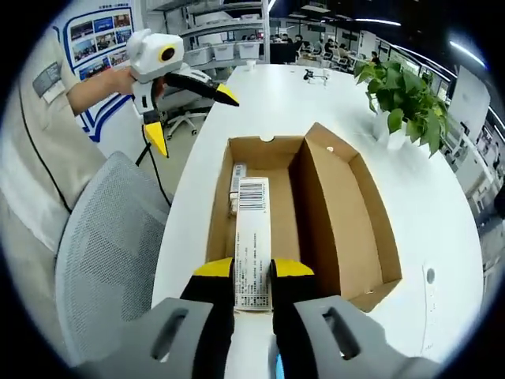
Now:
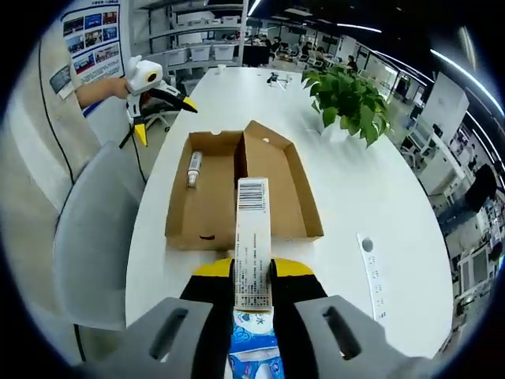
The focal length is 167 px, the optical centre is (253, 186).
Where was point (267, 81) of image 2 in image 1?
[304, 78]
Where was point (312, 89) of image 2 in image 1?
[370, 86]
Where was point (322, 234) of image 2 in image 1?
[400, 277]
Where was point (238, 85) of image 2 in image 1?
[272, 83]
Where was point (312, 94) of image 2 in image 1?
[369, 92]
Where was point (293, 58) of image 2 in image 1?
[316, 57]
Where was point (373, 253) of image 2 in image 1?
[434, 285]
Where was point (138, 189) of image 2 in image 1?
[161, 211]
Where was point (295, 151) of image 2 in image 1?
[364, 164]
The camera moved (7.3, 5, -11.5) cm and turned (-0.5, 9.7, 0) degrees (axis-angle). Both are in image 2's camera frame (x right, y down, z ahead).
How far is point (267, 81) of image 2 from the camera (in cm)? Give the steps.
Same point in image 1: (304, 78)
Lens distortion: too large to triangulate
Estimated depth ≈ 101.3 cm
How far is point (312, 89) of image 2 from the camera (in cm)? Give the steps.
Same point in image 1: (370, 86)
Lens distortion: too large to triangulate
Estimated depth ≈ 50.4 cm
